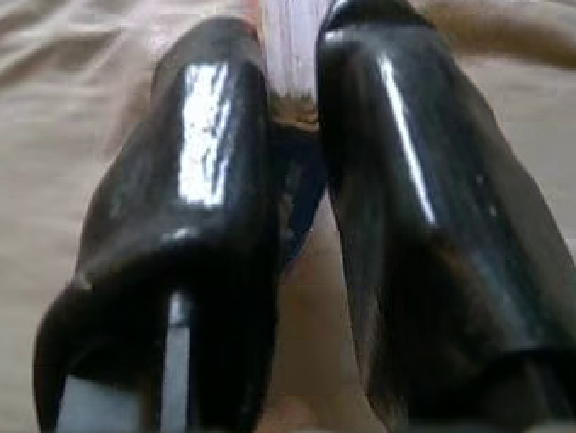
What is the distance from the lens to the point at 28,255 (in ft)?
1.090

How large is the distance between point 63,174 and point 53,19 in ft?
0.404

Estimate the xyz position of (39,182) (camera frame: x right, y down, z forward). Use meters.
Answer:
(-0.131, -0.018, 0.352)

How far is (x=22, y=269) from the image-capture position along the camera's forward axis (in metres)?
0.329

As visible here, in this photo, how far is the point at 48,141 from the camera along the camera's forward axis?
366 millimetres

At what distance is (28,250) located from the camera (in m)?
0.334

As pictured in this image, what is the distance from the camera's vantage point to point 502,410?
0.073 meters

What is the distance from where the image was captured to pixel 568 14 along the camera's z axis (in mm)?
332

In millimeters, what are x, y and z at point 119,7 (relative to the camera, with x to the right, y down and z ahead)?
(-106, -130, 407)

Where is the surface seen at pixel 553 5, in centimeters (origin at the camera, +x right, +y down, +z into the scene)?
(13.5, -10.8, 33.6)

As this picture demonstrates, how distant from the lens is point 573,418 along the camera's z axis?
0.235 ft

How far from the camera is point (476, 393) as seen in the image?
76 millimetres

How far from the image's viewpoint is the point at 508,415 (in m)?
0.072
